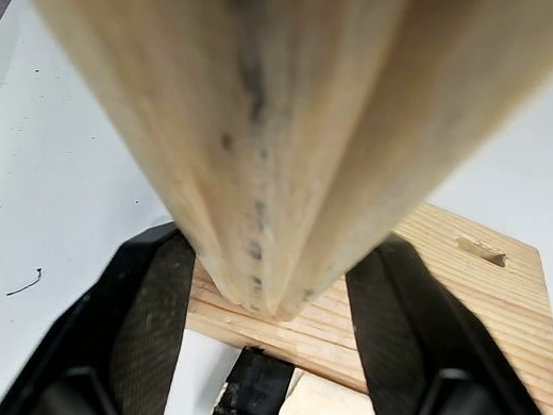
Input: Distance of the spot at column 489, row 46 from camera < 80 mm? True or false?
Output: true
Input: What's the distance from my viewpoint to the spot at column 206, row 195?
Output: approximately 61 mm
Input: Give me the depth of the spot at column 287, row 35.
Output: approximately 42 mm
